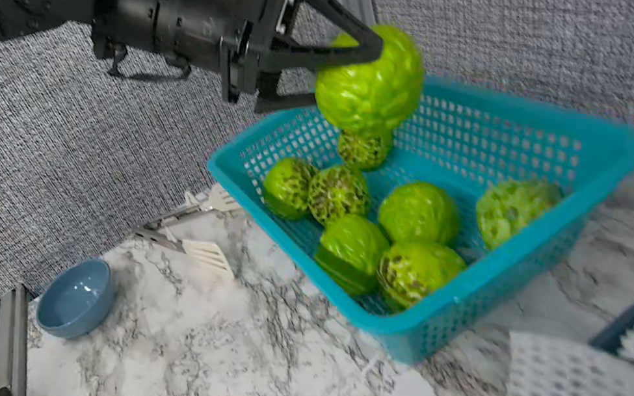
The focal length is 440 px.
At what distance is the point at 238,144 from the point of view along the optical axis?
1.947 ft

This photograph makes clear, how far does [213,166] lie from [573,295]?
379 millimetres

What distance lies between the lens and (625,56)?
21.26 inches

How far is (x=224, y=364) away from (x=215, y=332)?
45 millimetres

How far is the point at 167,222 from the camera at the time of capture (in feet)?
2.163

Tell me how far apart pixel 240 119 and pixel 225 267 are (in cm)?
34.1

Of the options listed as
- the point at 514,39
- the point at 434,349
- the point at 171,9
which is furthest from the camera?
the point at 514,39

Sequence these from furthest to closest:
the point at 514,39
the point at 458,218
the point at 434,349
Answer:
the point at 514,39
the point at 458,218
the point at 434,349

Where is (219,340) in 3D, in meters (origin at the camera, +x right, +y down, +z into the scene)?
(-0.114, 0.153, 0.490)

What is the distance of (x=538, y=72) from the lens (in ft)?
2.063

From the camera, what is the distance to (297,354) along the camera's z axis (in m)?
0.458

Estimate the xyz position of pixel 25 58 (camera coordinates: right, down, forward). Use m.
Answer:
(-0.434, -0.197, 0.563)

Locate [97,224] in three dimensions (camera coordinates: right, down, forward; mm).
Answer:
(-393, 45, 713)

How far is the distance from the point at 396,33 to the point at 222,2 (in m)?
0.120

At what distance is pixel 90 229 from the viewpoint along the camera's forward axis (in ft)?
2.320

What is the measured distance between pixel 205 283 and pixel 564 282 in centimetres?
37.4

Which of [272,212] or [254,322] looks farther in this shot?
[272,212]

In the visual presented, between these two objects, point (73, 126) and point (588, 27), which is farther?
point (73, 126)

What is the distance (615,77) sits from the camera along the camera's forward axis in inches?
22.02

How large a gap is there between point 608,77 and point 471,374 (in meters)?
0.344

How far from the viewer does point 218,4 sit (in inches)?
11.52

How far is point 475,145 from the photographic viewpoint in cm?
53.2

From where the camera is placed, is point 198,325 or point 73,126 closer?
point 198,325
